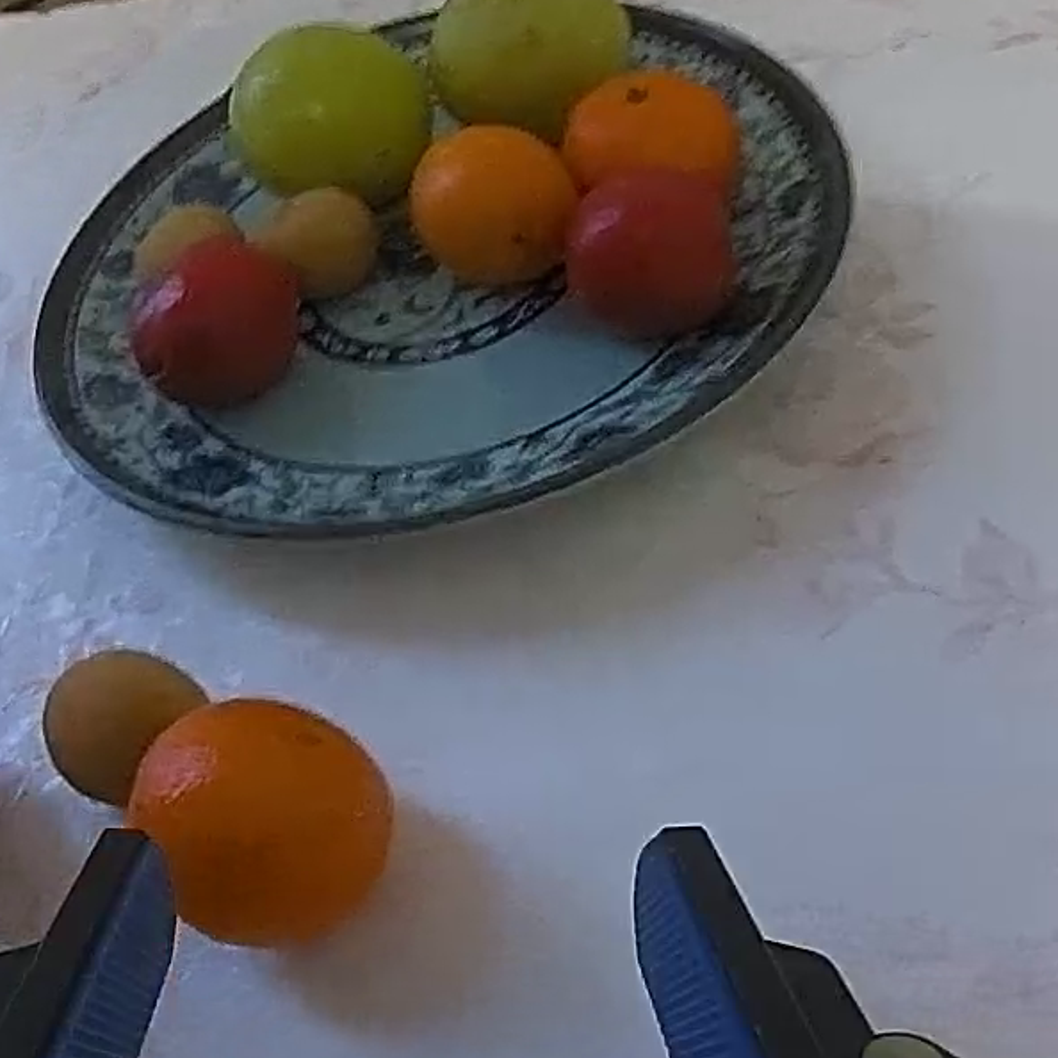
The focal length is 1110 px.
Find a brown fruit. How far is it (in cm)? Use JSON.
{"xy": [105, 713], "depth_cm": 16.4}
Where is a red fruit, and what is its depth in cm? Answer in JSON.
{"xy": [214, 335], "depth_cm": 20.1}
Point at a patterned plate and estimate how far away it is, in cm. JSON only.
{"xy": [431, 399], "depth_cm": 20.4}
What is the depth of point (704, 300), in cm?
18.0
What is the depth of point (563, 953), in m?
0.144
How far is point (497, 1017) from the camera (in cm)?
14.1
